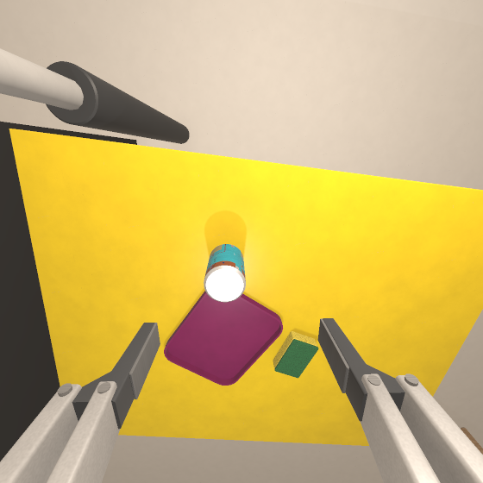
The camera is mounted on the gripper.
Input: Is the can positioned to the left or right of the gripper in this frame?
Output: left
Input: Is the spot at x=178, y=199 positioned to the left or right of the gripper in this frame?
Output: left
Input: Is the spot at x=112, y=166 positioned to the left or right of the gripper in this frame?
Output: left
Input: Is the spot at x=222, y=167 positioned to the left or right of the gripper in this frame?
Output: left
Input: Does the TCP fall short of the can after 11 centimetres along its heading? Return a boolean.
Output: true
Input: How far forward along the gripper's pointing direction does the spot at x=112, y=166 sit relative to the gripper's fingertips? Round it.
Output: 35 centimetres
